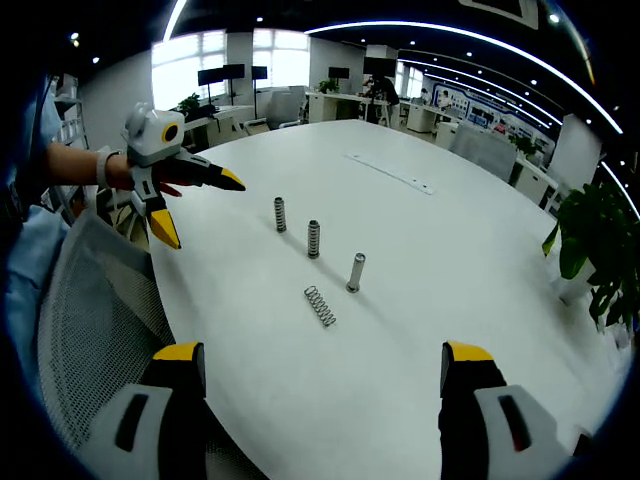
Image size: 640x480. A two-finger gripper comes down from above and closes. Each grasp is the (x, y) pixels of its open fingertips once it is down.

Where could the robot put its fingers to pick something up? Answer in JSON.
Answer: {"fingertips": [[269, 216], [291, 215]]}

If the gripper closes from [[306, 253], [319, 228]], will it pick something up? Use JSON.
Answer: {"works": true}

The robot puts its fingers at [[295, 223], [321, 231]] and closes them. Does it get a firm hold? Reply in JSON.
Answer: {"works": false, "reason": "slips"}

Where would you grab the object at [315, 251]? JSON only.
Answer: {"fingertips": [[301, 252], [322, 228]]}

